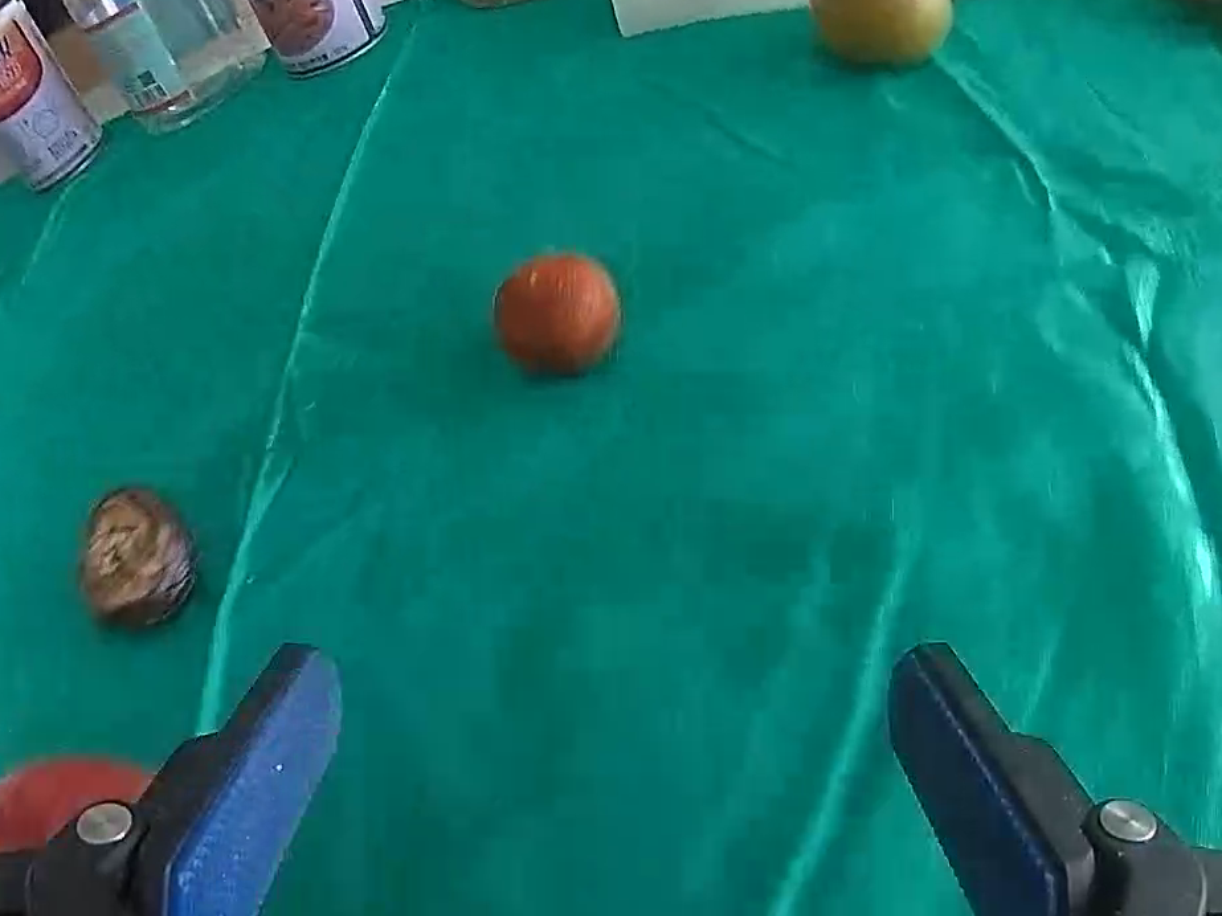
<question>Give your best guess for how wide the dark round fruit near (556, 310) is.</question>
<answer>About 3.1 centimeters.</answer>
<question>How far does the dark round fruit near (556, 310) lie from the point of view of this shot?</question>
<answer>19.3 centimeters, roughly.</answer>
